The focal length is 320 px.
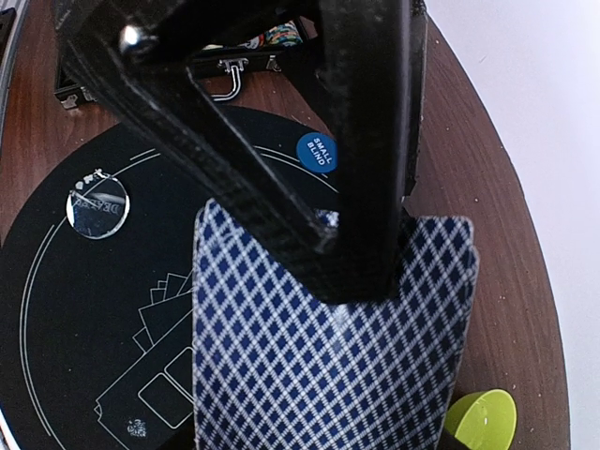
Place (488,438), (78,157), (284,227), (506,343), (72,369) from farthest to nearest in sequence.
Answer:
(506,343) → (488,438) → (78,157) → (72,369) → (284,227)

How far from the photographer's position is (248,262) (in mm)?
61

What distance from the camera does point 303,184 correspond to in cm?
32.2

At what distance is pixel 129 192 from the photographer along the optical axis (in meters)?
0.267

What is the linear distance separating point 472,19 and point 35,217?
27.83 inches

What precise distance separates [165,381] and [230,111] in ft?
0.891

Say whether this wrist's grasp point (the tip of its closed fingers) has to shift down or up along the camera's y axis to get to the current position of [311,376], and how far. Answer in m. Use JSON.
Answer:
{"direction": "up", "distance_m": 0.025}

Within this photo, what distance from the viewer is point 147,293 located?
0.251 meters

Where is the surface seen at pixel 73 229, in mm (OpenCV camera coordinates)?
(-213, 6, 241)

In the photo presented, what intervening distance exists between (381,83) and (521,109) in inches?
21.35

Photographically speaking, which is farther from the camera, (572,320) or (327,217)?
(572,320)

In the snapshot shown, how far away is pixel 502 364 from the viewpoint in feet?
1.147

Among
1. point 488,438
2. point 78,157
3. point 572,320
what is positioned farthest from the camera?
point 572,320

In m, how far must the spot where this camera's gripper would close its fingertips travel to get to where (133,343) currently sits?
0.213

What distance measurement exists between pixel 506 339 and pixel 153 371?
433 millimetres

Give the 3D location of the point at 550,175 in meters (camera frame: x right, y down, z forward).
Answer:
(0.395, -0.075, 0.400)

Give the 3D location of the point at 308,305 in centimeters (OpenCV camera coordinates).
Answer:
(0.1, 1.6, 6.1)

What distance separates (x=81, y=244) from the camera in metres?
0.241

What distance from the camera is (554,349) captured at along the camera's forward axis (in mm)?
393

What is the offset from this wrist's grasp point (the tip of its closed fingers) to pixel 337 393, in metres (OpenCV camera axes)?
(0.005, -0.021, -0.036)

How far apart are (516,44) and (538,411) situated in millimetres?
601

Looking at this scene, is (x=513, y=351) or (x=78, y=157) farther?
(x=513, y=351)

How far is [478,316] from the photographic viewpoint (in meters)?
0.354

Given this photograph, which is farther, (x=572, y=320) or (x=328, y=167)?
(x=572, y=320)

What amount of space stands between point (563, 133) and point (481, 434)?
444mm

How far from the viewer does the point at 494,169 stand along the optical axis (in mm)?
434

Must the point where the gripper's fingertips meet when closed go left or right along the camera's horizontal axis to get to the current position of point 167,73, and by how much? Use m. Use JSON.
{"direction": "left", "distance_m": 0.027}
